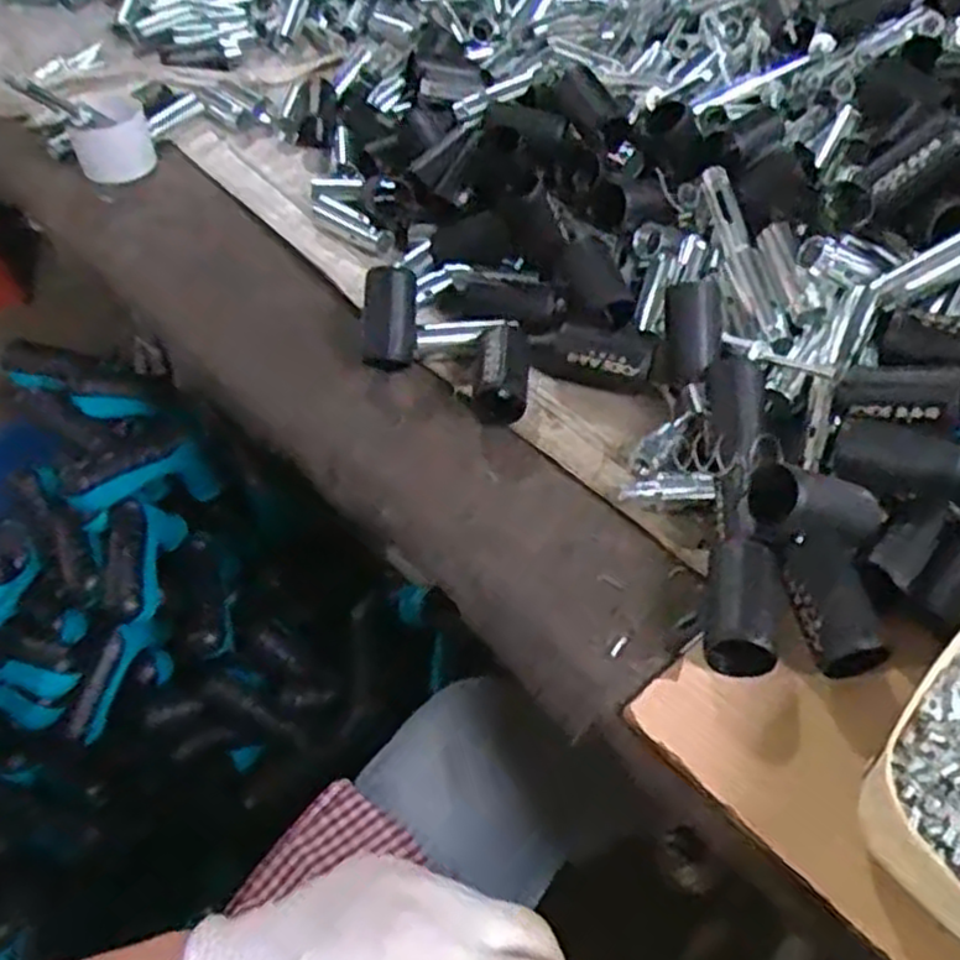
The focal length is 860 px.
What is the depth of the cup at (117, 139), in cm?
74.8
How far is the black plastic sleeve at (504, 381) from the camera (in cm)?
54.8
